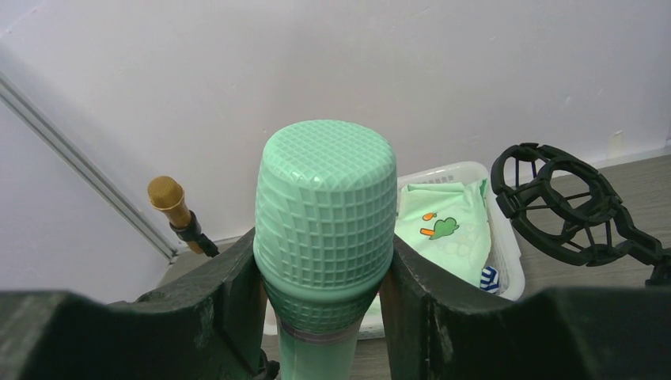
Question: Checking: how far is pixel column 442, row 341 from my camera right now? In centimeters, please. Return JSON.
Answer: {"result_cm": 6.0}

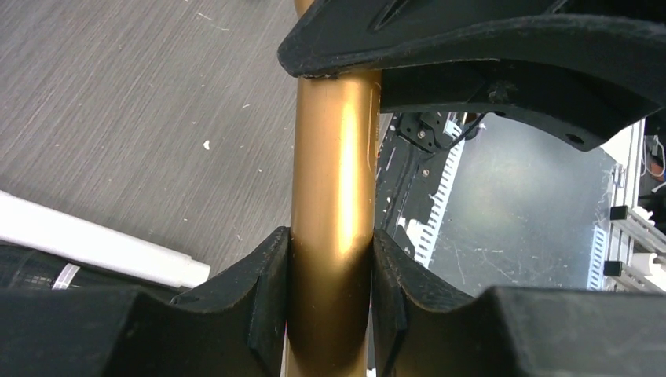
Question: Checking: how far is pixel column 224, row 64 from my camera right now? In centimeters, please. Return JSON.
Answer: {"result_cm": 38.9}

